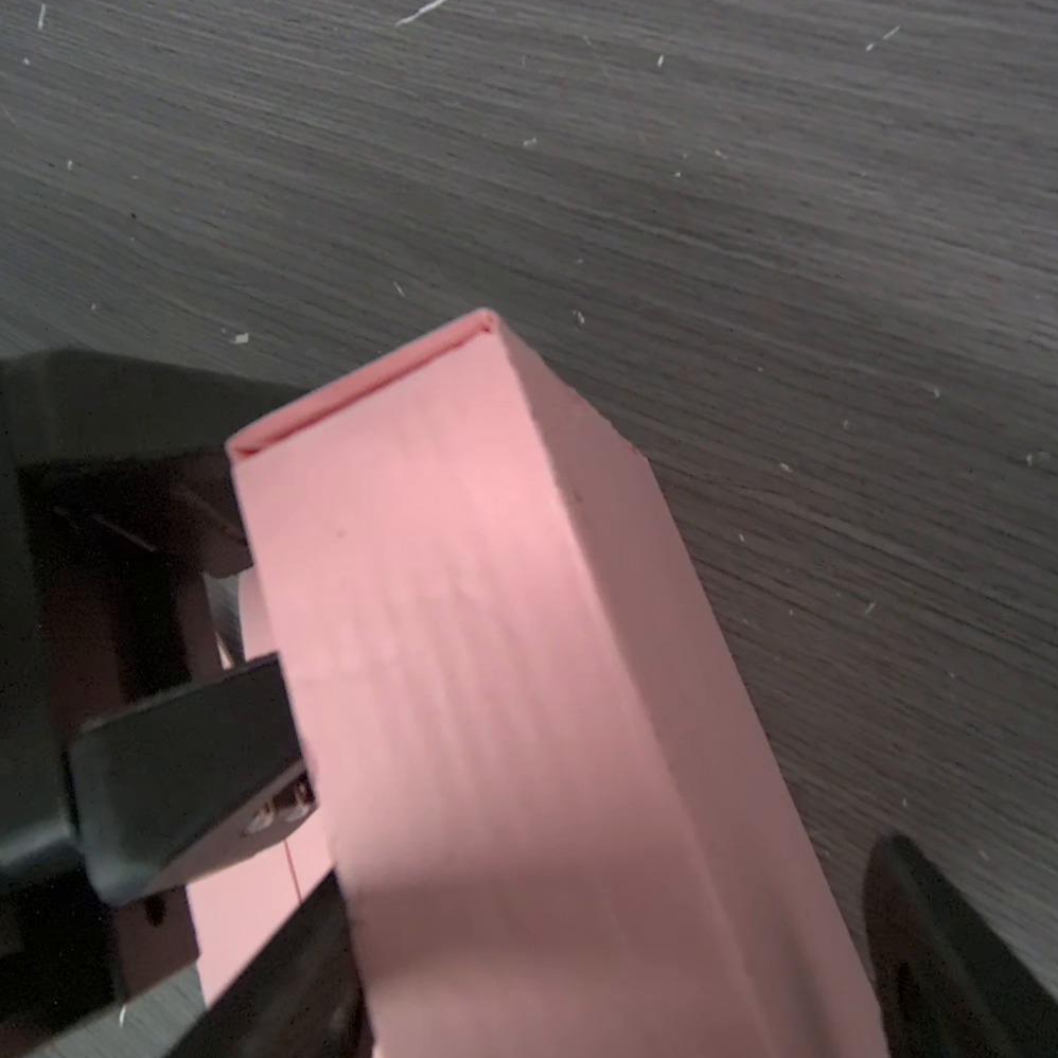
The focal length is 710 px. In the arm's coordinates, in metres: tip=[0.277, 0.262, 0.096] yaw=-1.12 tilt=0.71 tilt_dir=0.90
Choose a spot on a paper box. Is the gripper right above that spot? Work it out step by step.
Paper box: pixel (521, 705)
Spot straight below the gripper: (624, 873)
Offset right in the picture ≈ -0.009 m
Offset up in the picture ≈ 0.022 m
Picture right, in the arm's axes = (cos(yaw), sin(yaw)) = (cos(-1.12), sin(-1.12)) = (0.436, -0.900)
Picture up, in the arm's axes = (-sin(yaw), cos(yaw)) = (0.900, 0.436)
Move = offset right × picture right + offset up × picture up = -0.009 × (0.436, -0.900) + 0.022 × (0.900, 0.436) = (0.016, 0.018) m
New position = tip + move = (0.277, 0.262) + (0.016, 0.018) = (0.293, 0.280) m
Length of the move = √(0.016² + 0.018²) = 0.024 m
Lined up (within 0.02 m)? 0.024 ≥ 0.02, so no
